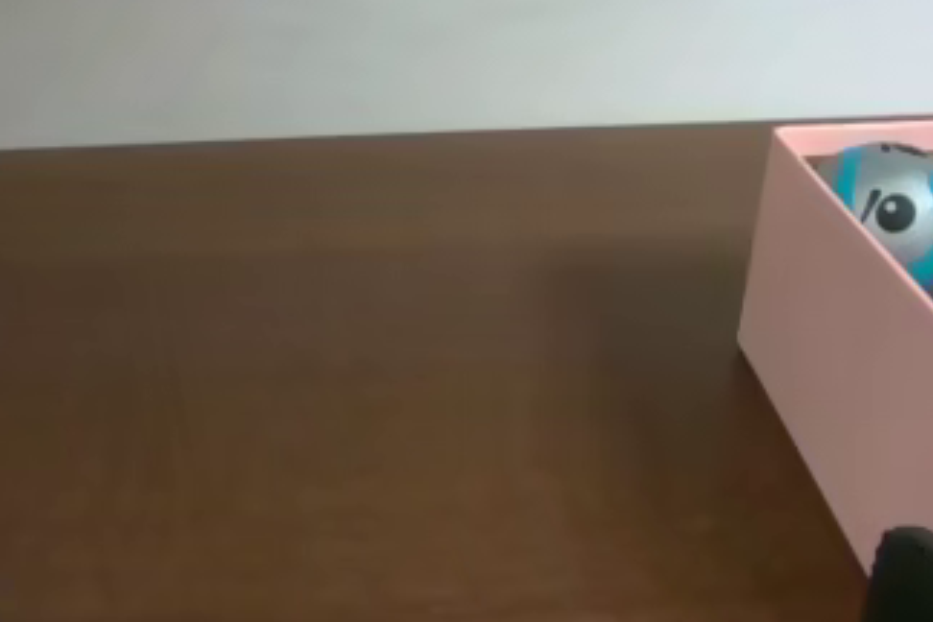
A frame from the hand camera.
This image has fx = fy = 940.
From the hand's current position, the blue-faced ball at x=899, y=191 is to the right.
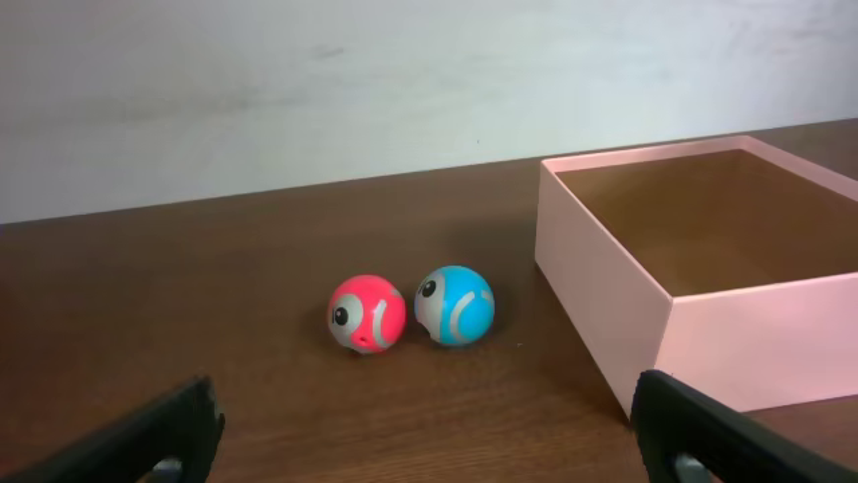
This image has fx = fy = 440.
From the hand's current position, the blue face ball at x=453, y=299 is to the right.
